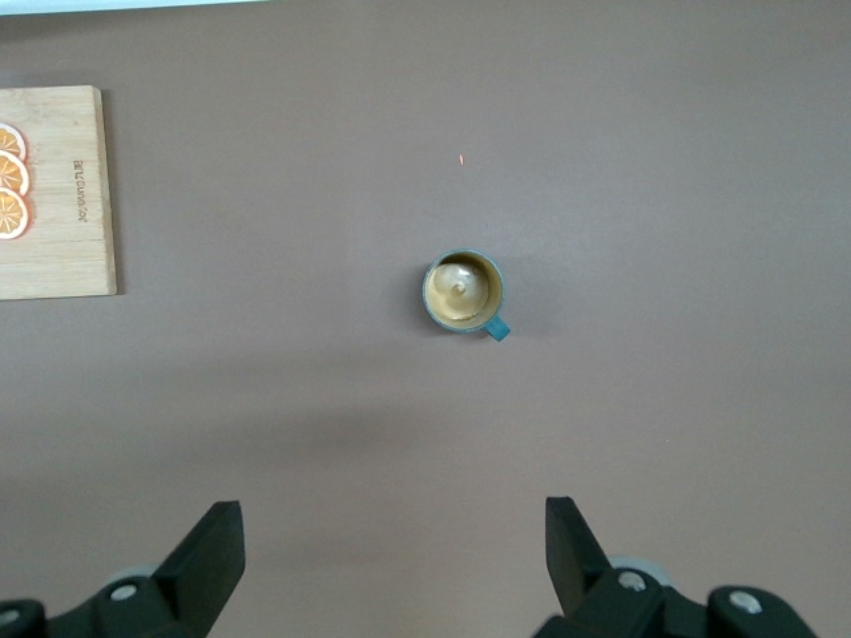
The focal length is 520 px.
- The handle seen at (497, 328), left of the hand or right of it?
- right
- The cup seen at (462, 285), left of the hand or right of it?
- right
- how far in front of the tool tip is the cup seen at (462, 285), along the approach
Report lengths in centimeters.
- 44.0 centimeters
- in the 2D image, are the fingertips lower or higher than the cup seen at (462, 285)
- lower
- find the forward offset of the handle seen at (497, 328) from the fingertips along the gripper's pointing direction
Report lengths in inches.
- 16.4 inches
